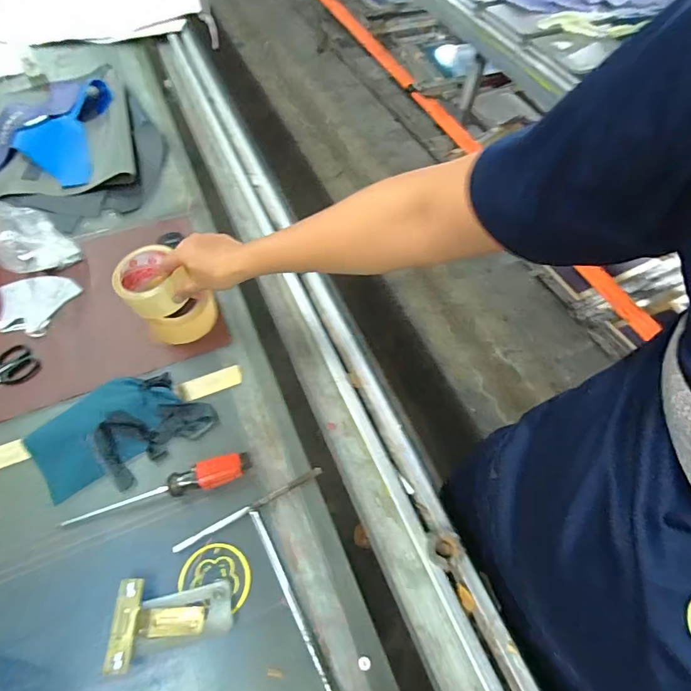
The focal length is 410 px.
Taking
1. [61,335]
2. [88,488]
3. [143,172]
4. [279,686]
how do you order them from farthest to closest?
[143,172] → [61,335] → [88,488] → [279,686]

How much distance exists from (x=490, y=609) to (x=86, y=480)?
0.514 m

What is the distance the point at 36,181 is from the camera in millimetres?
803

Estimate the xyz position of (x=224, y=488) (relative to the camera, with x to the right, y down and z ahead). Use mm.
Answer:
(-161, 187, 530)

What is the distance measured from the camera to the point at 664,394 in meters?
0.219

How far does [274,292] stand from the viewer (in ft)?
2.315

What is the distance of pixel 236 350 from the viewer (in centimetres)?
63.7

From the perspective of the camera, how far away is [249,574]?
47.9 cm

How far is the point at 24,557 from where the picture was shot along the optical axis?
0.465m

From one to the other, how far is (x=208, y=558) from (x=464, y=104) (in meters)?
1.788

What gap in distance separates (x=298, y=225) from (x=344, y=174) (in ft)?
5.832

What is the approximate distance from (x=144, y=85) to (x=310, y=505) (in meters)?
1.155

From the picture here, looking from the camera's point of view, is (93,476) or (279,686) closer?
(279,686)

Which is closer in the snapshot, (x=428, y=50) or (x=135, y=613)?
(x=135, y=613)

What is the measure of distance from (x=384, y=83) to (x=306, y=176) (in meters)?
0.878

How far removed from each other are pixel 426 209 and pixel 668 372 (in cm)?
20.8

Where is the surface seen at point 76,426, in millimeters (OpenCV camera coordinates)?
(-362, 108, 534)

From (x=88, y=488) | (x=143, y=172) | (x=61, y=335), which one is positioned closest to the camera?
(x=88, y=488)

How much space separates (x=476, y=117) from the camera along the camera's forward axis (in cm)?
218.2

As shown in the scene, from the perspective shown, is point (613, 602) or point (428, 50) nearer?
point (613, 602)

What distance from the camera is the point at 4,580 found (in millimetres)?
452

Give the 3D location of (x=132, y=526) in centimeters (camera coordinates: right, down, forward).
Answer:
(-26.3, 22.2, 49.2)

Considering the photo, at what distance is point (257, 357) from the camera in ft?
2.088
